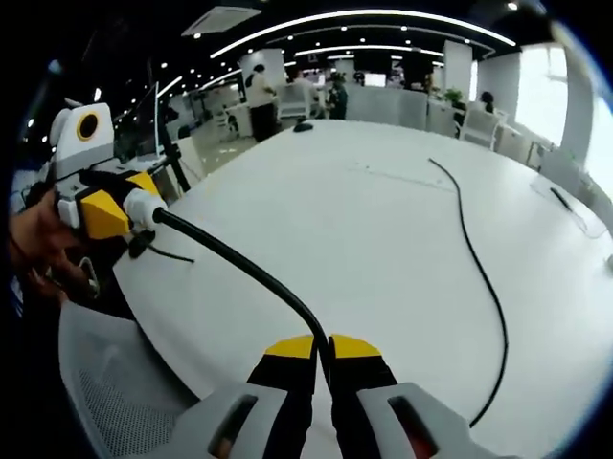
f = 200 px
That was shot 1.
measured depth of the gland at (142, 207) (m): 0.17
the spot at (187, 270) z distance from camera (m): 0.32
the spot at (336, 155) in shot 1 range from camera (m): 0.61
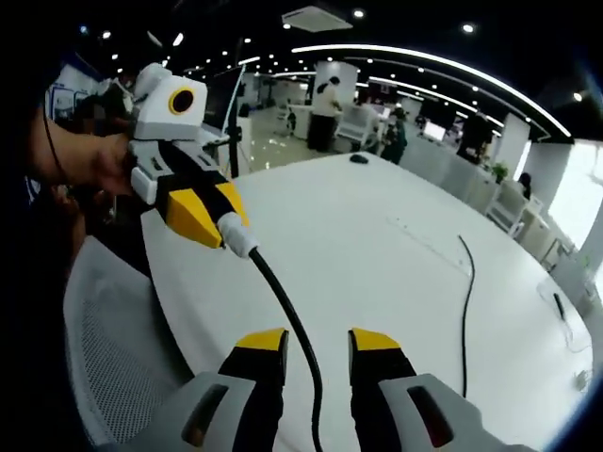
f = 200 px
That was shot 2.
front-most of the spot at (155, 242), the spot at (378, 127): spot at (155, 242)
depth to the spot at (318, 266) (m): 0.38
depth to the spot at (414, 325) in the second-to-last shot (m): 0.21
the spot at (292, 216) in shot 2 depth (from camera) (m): 0.50
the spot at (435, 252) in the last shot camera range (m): 0.47
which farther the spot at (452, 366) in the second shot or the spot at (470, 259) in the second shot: spot at (470, 259) in the second shot
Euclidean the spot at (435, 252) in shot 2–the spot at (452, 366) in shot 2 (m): 0.32
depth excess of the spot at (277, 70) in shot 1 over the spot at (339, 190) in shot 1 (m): 3.39
